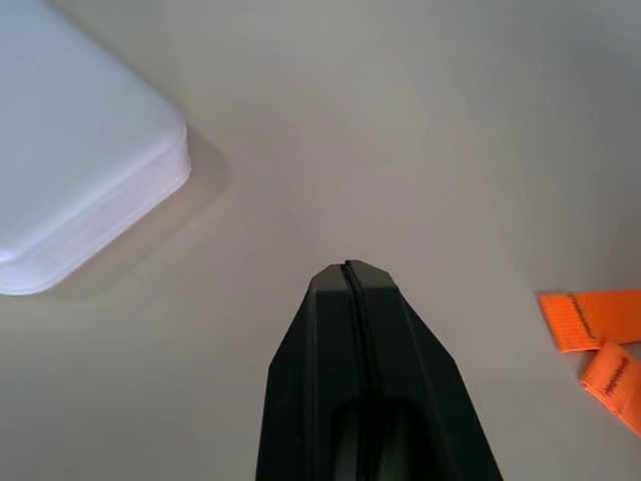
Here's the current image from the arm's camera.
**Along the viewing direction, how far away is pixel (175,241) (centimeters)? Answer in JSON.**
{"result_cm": 14.8}

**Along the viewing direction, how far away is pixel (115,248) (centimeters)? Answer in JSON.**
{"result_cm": 14.3}

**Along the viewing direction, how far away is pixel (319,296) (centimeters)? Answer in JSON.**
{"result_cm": 7.4}

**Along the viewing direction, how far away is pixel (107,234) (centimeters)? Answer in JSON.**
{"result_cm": 13.4}

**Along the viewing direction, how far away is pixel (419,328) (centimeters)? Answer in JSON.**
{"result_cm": 7.0}

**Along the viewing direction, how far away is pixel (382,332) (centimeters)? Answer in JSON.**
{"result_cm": 6.5}

